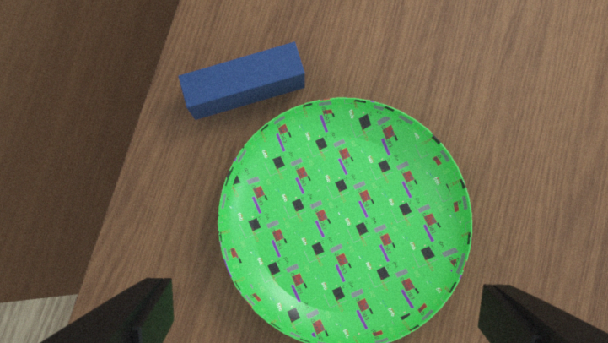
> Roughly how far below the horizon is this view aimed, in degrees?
Approx. 78°.
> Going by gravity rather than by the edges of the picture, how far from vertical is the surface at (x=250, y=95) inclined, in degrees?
Approx. 0°.
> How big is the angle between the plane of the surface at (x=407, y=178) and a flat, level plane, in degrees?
Approx. 0°.
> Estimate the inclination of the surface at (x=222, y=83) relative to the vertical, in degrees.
Approx. 90°.
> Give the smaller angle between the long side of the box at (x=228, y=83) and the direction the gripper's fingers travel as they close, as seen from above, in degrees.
Approx. 17°.
